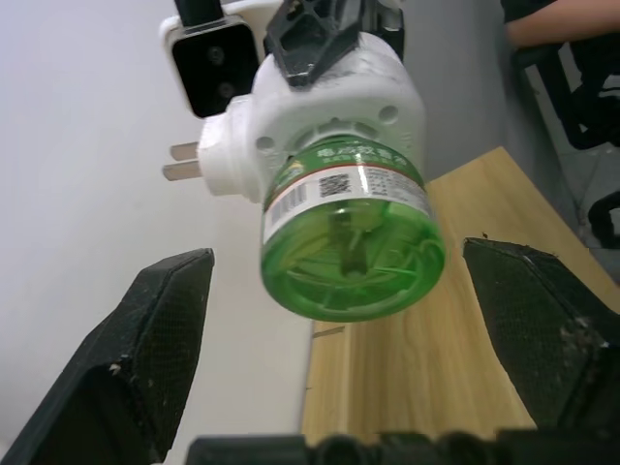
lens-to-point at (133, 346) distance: 6.2 cm.
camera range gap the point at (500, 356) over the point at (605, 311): 2.2 cm.
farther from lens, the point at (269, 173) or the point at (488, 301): The point at (269, 173).
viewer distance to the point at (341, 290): 10.5 cm.
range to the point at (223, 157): 11.9 cm.
